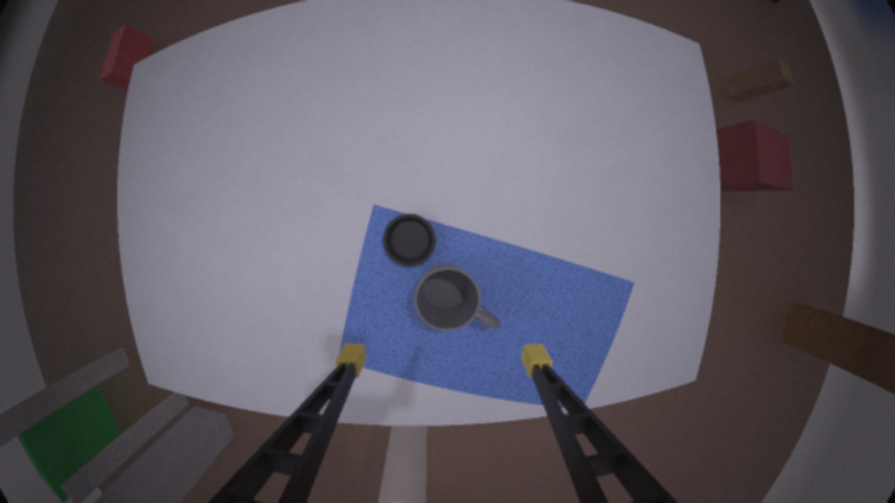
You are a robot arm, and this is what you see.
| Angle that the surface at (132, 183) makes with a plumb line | 90° |
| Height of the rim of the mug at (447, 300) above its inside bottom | 0.061m |
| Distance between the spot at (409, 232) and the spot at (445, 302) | 0.100m |
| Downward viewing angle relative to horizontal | 83° |
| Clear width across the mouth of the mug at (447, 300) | 0.066m |
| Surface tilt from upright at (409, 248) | 90° |
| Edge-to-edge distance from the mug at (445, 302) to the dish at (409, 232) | 0.009m |
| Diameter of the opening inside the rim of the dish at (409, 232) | 0.056m |
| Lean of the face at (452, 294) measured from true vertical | 90° |
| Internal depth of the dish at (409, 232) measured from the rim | 0.010m |
